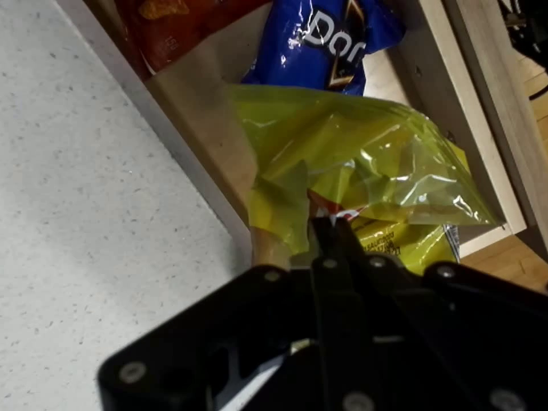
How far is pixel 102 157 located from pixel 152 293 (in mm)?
91

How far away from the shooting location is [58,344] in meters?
0.270

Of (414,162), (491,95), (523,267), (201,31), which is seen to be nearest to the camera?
(414,162)

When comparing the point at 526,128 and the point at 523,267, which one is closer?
the point at 526,128

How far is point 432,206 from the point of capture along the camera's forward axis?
173 millimetres

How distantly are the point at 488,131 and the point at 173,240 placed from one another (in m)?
0.223

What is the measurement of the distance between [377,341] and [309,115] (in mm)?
101

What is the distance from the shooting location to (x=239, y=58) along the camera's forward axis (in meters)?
0.354

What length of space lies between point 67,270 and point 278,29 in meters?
0.206

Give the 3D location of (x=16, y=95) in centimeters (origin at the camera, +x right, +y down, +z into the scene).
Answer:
(-12.9, -5.5, 20.3)

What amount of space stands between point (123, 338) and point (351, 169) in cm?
19.6

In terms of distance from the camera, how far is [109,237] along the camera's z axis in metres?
0.240

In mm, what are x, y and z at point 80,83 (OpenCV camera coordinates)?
(-96, -61, 203)

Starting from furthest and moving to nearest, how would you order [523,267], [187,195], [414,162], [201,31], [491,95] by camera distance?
[523,267], [201,31], [491,95], [187,195], [414,162]

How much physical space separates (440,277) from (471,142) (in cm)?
21.6

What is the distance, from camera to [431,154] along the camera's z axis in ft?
0.555

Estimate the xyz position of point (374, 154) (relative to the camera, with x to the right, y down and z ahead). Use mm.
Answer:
(39, -20, 166)

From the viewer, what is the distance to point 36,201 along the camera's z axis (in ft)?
0.747

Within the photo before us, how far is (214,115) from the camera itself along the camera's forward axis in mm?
373

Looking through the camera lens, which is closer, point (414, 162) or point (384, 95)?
point (414, 162)

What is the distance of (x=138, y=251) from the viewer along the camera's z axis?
0.804 ft

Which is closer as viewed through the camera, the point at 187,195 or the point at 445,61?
the point at 187,195

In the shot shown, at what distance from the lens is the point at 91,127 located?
21.2 cm
